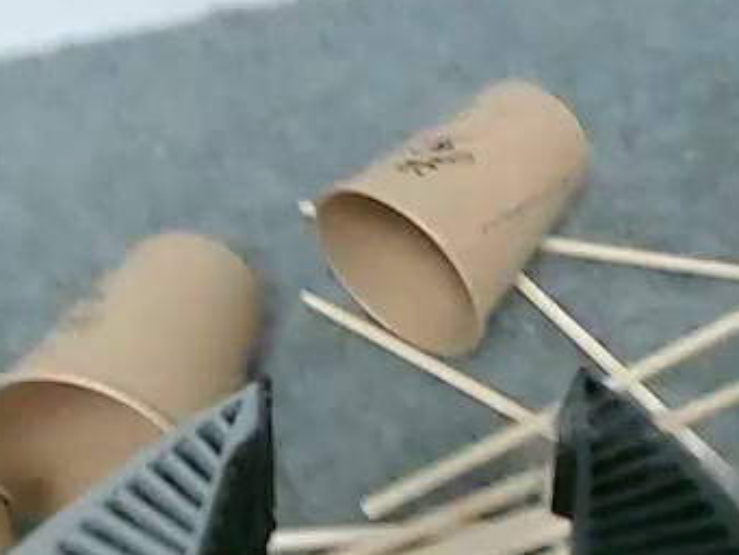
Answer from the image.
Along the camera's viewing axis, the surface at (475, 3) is 46 centimeters out.
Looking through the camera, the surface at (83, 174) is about 44 centimeters away.
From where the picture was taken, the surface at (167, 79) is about 47 centimeters away.
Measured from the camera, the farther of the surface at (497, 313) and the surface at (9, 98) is the surface at (9, 98).
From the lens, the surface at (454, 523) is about 30 centimeters away.
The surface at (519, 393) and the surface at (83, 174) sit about 22 centimeters from each other.
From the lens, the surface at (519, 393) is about 33 centimeters away.
